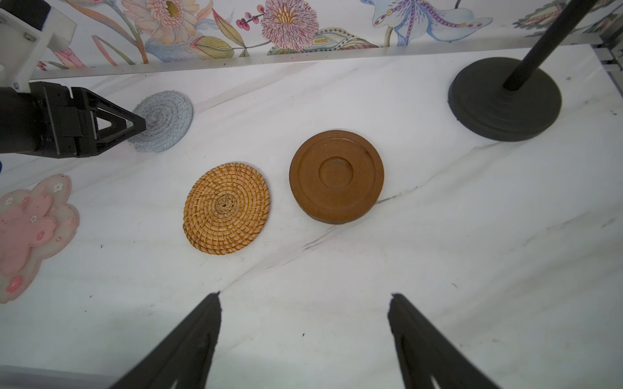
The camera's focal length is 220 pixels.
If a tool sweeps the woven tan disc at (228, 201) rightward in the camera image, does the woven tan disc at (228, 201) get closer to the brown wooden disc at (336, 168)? yes
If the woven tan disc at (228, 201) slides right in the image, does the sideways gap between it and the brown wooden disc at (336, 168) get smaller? yes
